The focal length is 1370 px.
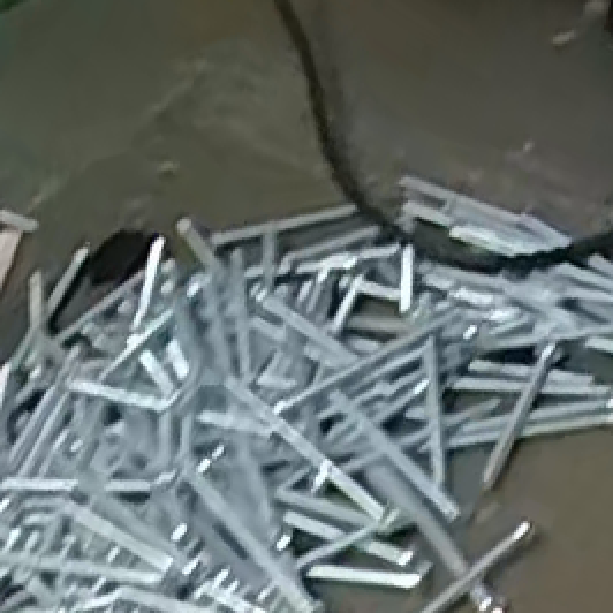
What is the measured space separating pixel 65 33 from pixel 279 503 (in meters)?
0.295

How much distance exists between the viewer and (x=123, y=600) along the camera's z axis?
31.3 centimetres

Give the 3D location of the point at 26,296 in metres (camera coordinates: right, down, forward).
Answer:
(-0.083, -0.003, 0.413)

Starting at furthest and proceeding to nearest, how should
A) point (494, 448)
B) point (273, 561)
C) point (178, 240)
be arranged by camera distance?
point (178, 240) > point (494, 448) > point (273, 561)

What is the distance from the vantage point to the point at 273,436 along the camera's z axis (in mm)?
342

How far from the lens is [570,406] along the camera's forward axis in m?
0.368

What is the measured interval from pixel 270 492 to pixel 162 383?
0.046 m

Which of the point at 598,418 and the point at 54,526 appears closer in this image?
the point at 54,526

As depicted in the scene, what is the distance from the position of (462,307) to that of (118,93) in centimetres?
19.1

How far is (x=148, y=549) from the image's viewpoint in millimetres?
319

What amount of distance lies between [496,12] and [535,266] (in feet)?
0.707

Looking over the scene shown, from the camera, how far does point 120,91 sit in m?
0.529

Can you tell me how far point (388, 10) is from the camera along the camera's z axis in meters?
0.621

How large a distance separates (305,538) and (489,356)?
85 mm

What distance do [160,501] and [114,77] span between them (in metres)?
0.253

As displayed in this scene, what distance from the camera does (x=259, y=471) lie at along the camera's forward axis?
1.103 ft

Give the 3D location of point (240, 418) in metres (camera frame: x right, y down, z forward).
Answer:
(-0.017, 0.028, 0.346)

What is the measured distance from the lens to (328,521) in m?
0.331

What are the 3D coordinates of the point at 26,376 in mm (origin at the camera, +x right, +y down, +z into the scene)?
(-76, 19, 377)

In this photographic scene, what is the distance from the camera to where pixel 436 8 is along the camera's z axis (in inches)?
23.99

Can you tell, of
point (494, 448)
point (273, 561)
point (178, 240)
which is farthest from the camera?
point (178, 240)

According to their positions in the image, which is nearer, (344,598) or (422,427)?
(344,598)

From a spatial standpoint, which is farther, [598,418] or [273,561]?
[598,418]
